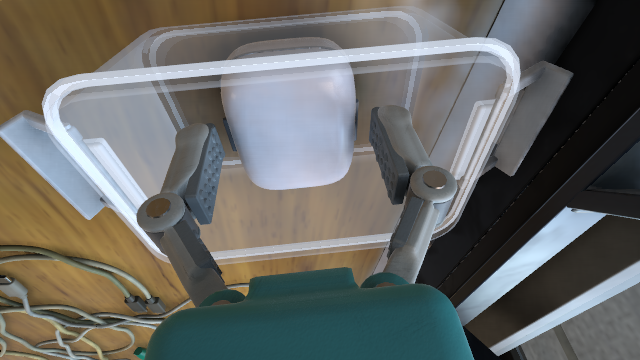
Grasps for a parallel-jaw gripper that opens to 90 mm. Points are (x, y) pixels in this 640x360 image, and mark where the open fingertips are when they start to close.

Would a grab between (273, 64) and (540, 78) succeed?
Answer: No

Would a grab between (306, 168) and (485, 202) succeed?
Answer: Yes

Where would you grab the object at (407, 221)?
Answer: [[315, 224], [530, 128]]

